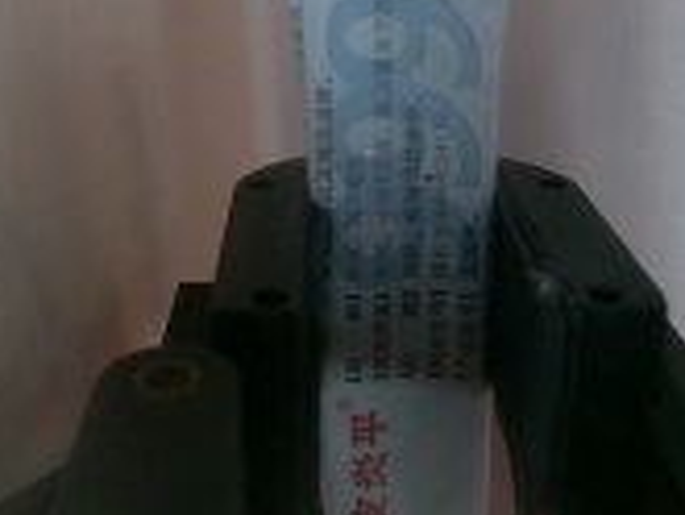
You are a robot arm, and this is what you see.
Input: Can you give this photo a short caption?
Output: Printed tube between black gripper jaws
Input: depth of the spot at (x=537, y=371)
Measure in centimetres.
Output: 8.0 cm
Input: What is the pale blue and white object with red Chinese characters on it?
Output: It looks like a tube of ointment.
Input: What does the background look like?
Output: It is a blurry, dim, pinkish-beige backdrop.
